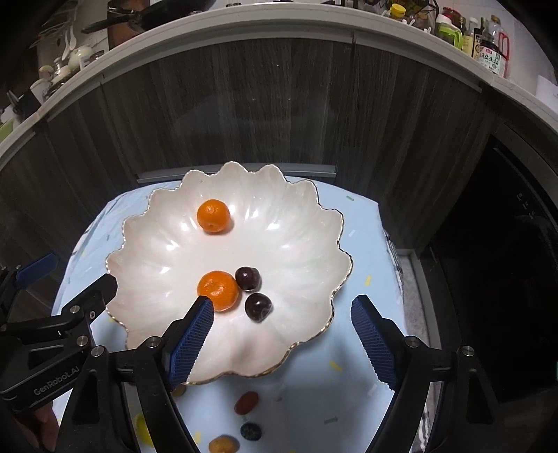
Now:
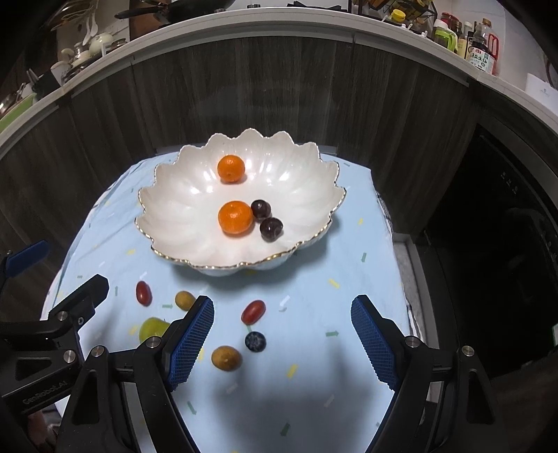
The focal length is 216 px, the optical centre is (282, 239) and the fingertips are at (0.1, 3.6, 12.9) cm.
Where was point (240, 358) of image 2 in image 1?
[236, 446]
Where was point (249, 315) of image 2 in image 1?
[243, 407]
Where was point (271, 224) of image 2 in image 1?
[258, 304]
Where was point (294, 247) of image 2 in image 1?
[288, 351]
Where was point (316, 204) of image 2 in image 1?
[313, 267]
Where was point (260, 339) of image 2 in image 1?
[255, 432]
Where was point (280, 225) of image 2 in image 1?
[268, 304]
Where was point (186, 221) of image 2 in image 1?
[163, 287]
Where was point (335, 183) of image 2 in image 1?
[338, 243]
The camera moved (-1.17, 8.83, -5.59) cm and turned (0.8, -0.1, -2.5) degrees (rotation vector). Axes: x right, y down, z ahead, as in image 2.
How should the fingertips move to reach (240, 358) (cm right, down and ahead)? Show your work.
Match in image 1: (236, 446)
Lens distortion: too large to triangulate
Estimated depth ≈ 18.7 cm
Right of the camera ≈ -4.1 cm
Down from the camera ≈ 11.7 cm
Offset = (right, down, depth) - fingertips = (-4.1, 11.7, 18.7) - (0.1, 3.6, 12.9) = (-4.2, 8.1, 5.8) cm
Between the fingers? no
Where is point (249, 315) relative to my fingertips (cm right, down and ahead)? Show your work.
Match in image 1: (243, 407)
Lens distortion: too large to triangulate
Estimated depth ≈ 21.6 cm
Right of the camera ≈ -3.4 cm
Down from the camera ≈ 8.0 cm
Offset = (right, down, depth) - fingertips = (-3.4, 8.0, 21.6) - (0.1, 3.6, 12.9) = (-3.5, 4.4, 8.7) cm
Between the fingers? no
